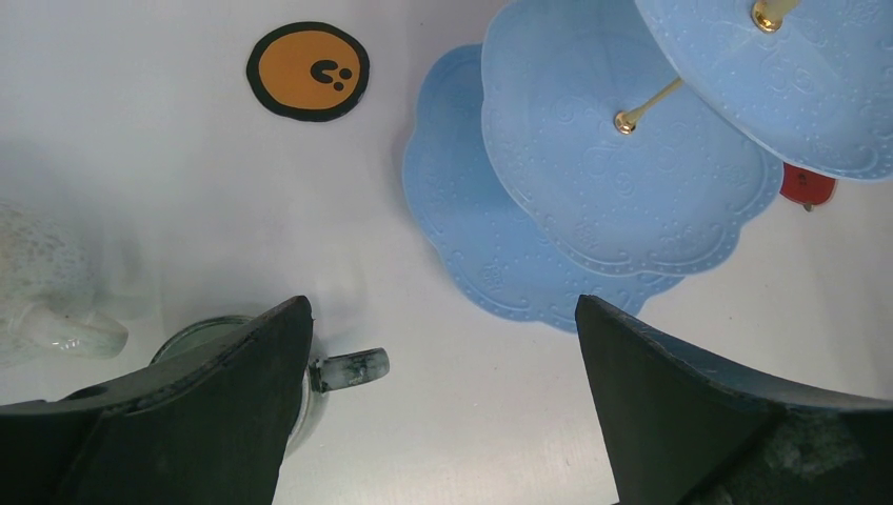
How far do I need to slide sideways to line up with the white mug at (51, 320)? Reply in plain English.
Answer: To be in line with the white mug at (51, 320), the fingertips should slide 19.3 cm left.
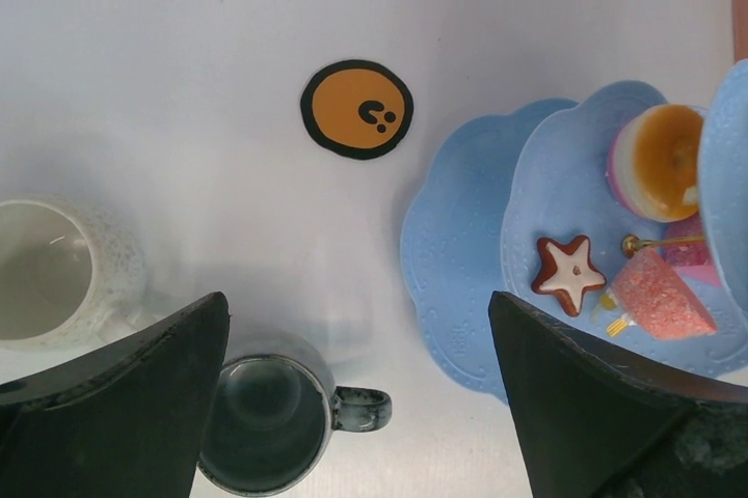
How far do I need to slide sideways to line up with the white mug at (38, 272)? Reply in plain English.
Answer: To be in line with the white mug at (38, 272), the fingertips should slide 21.6 cm left.
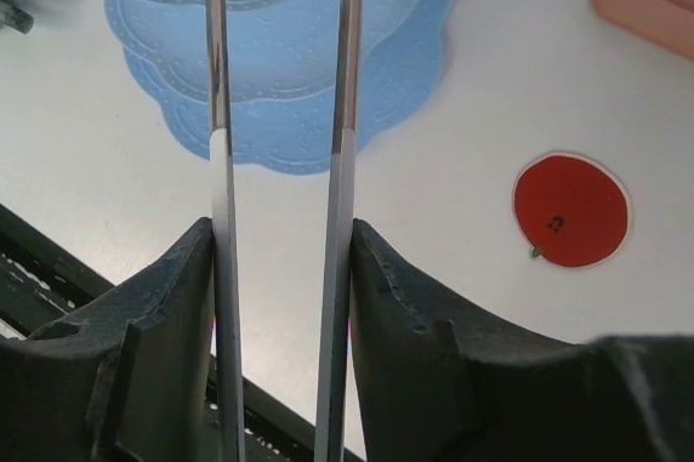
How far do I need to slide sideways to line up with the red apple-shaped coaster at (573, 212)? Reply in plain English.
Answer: To be in line with the red apple-shaped coaster at (573, 212), the fingertips should slide 21.5 cm right.
